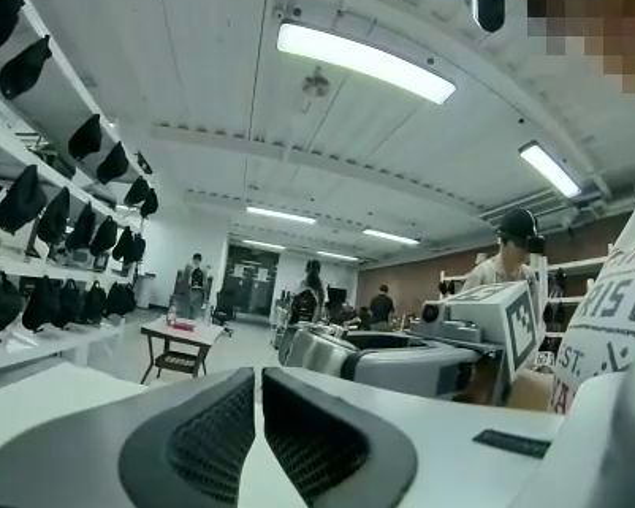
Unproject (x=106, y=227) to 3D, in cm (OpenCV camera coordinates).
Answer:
(-120.6, -16.2, 104.1)

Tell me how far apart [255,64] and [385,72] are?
1041 millimetres

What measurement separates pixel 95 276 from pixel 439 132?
3173 mm

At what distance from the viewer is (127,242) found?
132.1 cm

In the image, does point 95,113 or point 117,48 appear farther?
point 117,48

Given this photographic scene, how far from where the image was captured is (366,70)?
1325 mm

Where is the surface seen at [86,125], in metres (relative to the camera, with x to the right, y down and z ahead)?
(-1.001, -0.604, 0.676)

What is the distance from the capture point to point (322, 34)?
107.6 cm

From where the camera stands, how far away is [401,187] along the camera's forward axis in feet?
10.53

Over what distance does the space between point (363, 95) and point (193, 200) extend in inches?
131.66

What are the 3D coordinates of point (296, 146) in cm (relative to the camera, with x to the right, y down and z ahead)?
(-20.6, -128.4, 272.4)

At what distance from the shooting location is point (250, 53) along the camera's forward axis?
1.50m

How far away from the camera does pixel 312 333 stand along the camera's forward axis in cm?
15.2

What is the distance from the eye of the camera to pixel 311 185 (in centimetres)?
369.3

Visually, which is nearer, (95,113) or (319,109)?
(95,113)

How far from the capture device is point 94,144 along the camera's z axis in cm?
74.5

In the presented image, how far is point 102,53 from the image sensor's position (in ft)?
3.59

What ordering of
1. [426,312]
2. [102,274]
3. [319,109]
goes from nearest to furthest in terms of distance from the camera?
[426,312], [102,274], [319,109]

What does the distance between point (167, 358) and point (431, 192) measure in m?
3.88

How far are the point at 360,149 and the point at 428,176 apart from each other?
42.37 inches

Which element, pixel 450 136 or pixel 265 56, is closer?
pixel 265 56

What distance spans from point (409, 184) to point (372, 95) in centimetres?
159.8

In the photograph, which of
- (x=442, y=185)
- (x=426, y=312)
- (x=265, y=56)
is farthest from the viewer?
(x=442, y=185)
